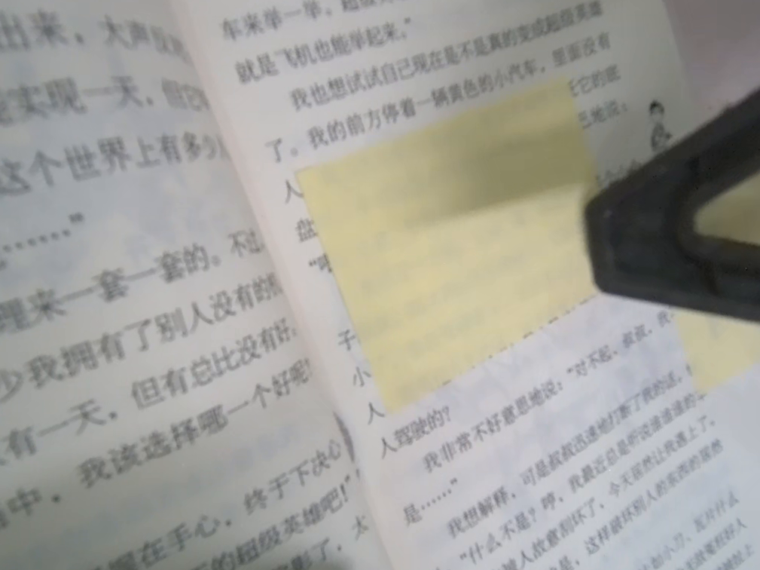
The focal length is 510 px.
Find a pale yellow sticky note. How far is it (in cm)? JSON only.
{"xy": [448, 212], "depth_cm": 11.2}
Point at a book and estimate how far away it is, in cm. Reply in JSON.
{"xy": [21, 442], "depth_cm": 7.4}
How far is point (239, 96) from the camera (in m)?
0.098
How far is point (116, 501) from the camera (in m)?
0.079
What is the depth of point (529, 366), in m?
0.120
